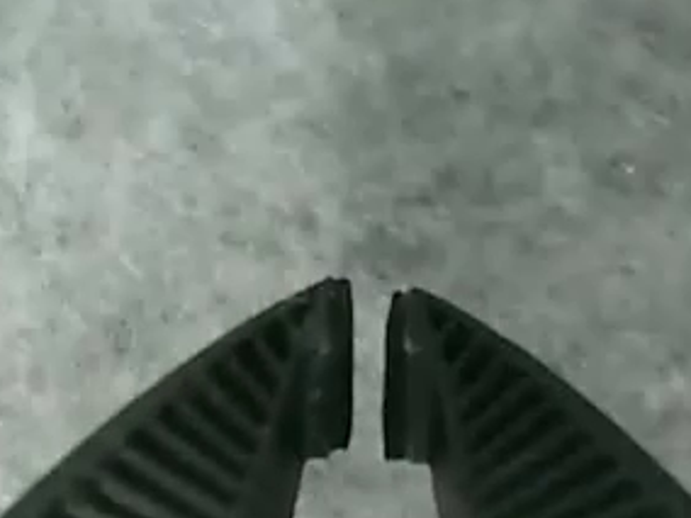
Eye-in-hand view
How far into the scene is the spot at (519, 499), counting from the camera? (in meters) 0.097
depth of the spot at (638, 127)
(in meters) 0.123
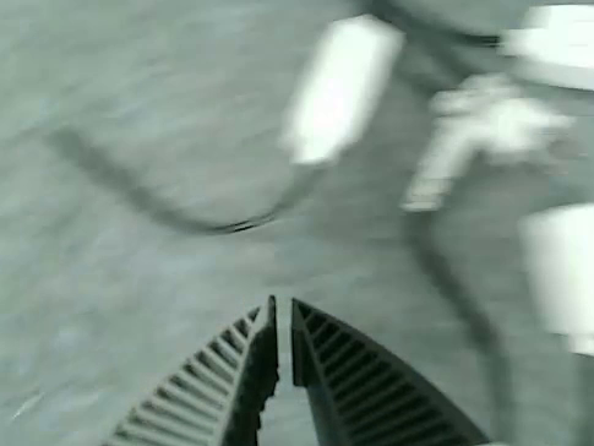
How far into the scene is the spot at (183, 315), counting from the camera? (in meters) 0.220
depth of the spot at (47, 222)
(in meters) 0.223
